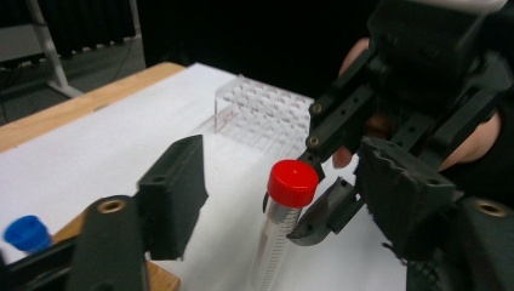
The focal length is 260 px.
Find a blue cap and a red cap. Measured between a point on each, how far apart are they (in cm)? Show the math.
Blue cap: pixel (26, 234), depth ~ 13.8 cm
Red cap: pixel (293, 177), depth ~ 10.9 cm
Difference in the image plane ~ 14.2 cm
Depth difference = 13.8 - 10.9 = 2.9 cm
Total distance = sqrt(difference in the image plane**2 + depth difference**2) = sqrt(14.2**2 + 2.9**2) = 14.5 cm
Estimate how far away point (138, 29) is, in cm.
248.1
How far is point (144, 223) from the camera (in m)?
0.073
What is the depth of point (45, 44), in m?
1.403
